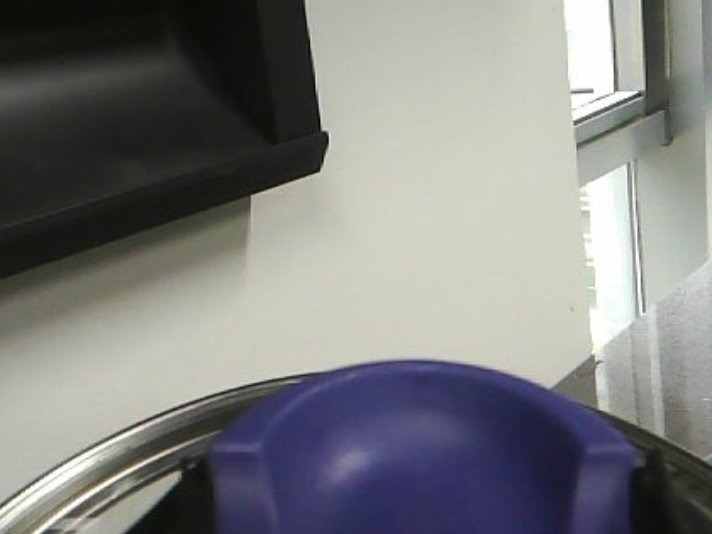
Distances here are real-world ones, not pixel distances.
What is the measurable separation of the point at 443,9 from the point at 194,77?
9.18 inches

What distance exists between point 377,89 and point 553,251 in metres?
0.28

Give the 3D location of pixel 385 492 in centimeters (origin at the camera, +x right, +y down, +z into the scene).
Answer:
(0.4, 2.9, 10.5)

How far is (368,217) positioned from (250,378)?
0.14m

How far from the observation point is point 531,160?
722 mm

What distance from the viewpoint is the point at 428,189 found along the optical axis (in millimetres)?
618

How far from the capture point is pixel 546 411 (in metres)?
0.11

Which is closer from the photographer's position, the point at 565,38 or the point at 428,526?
the point at 428,526

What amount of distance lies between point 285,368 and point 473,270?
0.20 m

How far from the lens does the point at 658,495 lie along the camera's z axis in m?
0.10

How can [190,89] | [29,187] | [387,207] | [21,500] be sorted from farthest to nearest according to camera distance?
1. [387,207]
2. [190,89]
3. [29,187]
4. [21,500]

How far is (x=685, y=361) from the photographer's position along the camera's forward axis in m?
0.81

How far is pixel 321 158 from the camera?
479mm

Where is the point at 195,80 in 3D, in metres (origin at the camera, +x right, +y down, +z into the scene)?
(-0.085, -0.099, 0.460)

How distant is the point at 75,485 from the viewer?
0.690 feet

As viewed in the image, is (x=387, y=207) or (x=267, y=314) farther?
(x=387, y=207)

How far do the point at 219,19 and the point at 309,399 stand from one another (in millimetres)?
371

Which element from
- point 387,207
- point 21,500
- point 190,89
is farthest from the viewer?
point 387,207

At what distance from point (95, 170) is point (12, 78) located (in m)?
0.05

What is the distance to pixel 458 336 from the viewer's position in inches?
26.24

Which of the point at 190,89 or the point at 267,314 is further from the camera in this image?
the point at 267,314

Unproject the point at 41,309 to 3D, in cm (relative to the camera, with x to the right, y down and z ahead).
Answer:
(-15.6, 2.1, 43.6)

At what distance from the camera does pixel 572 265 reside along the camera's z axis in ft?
2.63
